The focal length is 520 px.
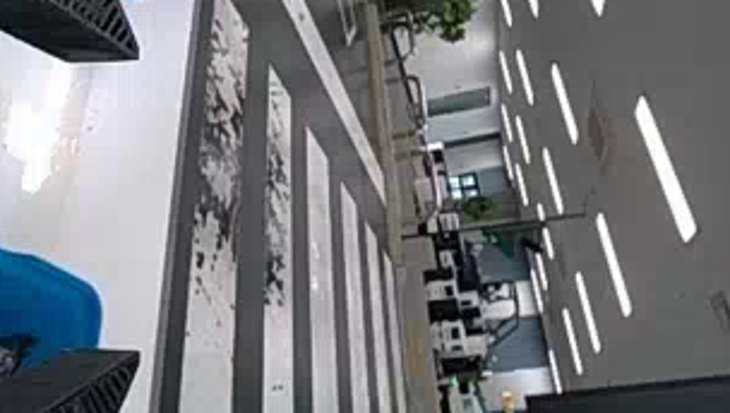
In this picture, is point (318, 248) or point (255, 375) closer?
point (255, 375)

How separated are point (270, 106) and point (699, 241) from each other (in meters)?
3.33

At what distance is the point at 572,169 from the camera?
796.4 cm

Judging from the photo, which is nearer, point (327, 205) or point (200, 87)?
point (200, 87)

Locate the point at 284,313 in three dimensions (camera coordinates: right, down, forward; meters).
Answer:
(-0.465, 0.612, 2.967)

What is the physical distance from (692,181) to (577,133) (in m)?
3.31

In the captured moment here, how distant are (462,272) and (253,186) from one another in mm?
8252

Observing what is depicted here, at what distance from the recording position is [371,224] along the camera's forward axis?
6.07 metres

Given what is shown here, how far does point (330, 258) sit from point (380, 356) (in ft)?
5.61

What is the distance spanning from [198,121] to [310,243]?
5.142 ft

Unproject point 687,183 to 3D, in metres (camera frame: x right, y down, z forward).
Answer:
(2.425, -0.173, 4.091)

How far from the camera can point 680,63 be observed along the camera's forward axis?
12.666 ft

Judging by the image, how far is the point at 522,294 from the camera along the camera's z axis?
12.79 meters

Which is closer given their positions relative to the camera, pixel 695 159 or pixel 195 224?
pixel 195 224

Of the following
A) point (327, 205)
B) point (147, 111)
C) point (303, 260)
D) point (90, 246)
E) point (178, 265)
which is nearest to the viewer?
point (90, 246)

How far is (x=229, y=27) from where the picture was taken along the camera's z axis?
2.86 meters

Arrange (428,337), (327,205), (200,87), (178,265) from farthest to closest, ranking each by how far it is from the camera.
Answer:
(428,337) → (327,205) → (200,87) → (178,265)

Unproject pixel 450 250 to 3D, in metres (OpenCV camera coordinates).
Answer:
(1.594, 0.843, 10.068)

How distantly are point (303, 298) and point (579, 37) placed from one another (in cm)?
492.4

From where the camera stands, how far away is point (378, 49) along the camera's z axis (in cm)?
873.8

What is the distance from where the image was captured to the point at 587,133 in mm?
6809

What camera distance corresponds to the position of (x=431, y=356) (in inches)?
309.65

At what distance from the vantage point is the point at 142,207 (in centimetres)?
57.9
